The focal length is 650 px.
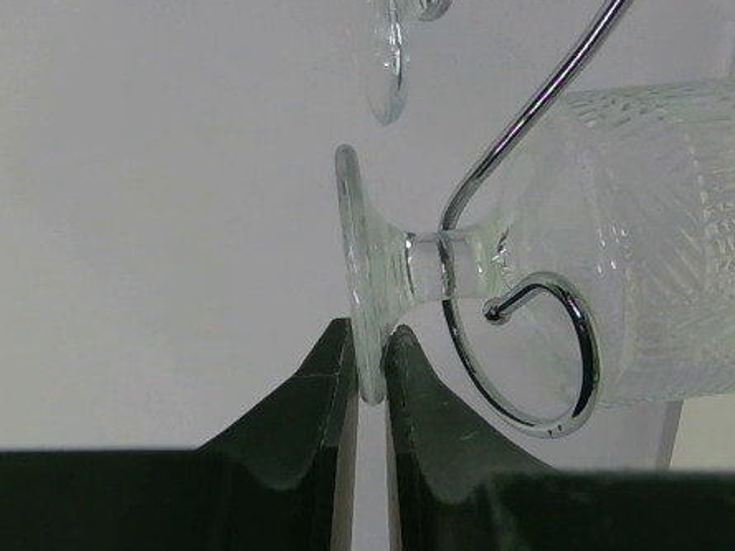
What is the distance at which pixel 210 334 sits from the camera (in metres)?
0.491

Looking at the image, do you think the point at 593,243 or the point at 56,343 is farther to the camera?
the point at 56,343

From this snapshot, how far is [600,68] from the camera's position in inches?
18.52

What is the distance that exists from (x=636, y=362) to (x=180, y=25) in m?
0.364

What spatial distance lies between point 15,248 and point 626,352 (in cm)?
42.0

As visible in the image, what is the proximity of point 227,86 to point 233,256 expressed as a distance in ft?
0.397

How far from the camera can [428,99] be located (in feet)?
1.476

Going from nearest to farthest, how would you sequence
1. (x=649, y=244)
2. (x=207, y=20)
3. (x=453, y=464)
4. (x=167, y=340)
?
(x=453, y=464) < (x=649, y=244) < (x=207, y=20) < (x=167, y=340)

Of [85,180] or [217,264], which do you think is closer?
[85,180]

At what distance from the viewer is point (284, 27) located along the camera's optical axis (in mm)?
408

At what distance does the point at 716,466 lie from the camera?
1.871 ft

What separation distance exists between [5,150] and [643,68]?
44.6 cm

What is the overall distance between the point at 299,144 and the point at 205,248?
100 mm

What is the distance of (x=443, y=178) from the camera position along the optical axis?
479 millimetres

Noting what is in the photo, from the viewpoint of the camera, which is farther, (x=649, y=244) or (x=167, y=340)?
(x=167, y=340)

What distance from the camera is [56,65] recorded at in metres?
0.385

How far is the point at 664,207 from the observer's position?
114 millimetres

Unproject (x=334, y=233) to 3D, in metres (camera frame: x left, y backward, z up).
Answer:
(0.024, -0.479, 0.031)

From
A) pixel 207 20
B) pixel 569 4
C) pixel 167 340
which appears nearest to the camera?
pixel 207 20

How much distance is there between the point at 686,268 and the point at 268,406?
0.249 feet

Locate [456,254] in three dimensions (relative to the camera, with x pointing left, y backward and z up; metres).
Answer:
(-0.018, -0.131, 0.004)

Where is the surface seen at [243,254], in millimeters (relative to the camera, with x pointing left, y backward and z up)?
(90, -469, 15)

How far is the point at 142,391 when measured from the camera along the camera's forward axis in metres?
0.498
